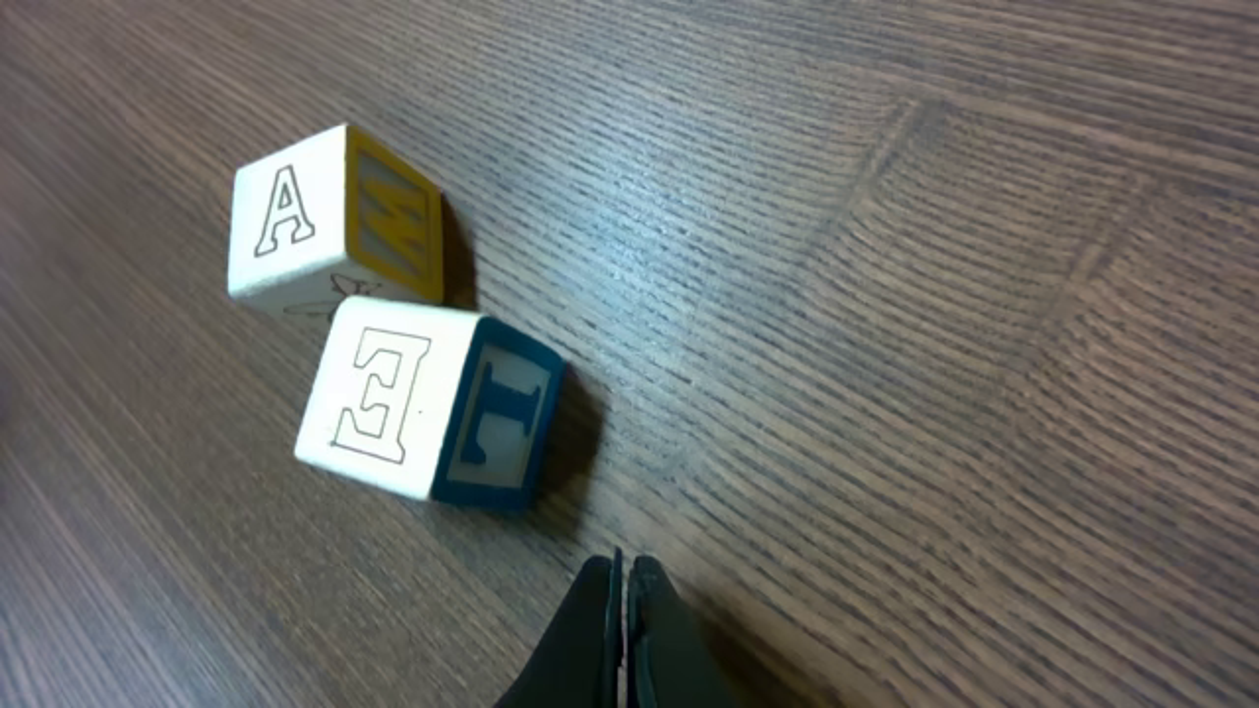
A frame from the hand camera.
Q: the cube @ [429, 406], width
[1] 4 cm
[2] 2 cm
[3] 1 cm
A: 1
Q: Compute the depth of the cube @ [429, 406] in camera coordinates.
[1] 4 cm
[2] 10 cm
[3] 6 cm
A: 2
